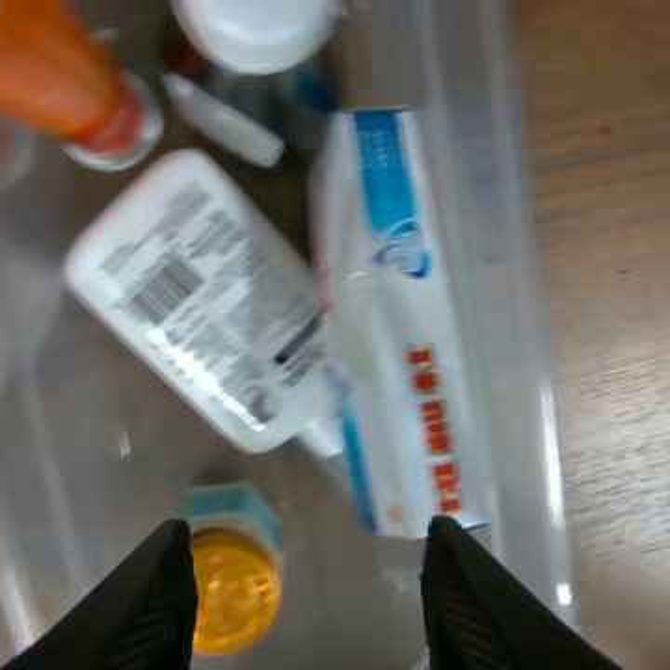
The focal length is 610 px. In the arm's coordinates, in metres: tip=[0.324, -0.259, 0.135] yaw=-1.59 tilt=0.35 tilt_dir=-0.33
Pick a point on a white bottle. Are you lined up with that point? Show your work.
White bottle: pixel (213, 296)
Going straight down, the gripper lands at: (275, 396)
Gap right in the image ≈ -0.021 m
Gap up in the image ≈ 0.034 m
Image right, in the arm's axes = (cos(yaw), sin(yaw)) = (cos(-1.59), sin(-1.59)) = (-0.019, -1.000)
Image up, in the arm's axes = (-sin(yaw), cos(yaw)) = (1.000, -0.019)
Move = gap right × image right + gap up × image up = -0.021 × (-0.019, -1.000) + 0.034 × (1.000, -0.019) = (0.034, 0.020) m
Target = tip + move = (0.324, -0.259) + (0.034, 0.020) = (0.358, -0.239) m
Length of the move = √(0.034² + 0.020²) = 0.039 m
Lined up (within 0.02 m)? 0.039 ≥ 0.02, so no
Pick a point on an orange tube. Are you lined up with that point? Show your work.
Orange tube: pixel (36, 54)
Going straight down, the gripper lands at: (275, 396)
Gap right in the image ≈ -0.047 m
Gap up in the image ≈ 0.081 m
Image right, in the arm's axes = (cos(yaw), sin(yaw)) = (cos(-1.59), sin(-1.59)) = (-0.019, -1.000)
Image up, in the arm's axes = (-sin(yaw), cos(yaw)) = (1.000, -0.019)
Move = gap right × image right + gap up × image up = -0.047 × (-0.019, -1.000) + 0.081 × (1.000, -0.019) = (0.082, 0.045) m
Target = tip + move = (0.324, -0.259) + (0.082, 0.045) = (0.406, -0.214) m
Length of the move = √(0.082² + 0.045²) = 0.094 m
Lined up (within 0.02 m)? 0.094 ≥ 0.02, so no
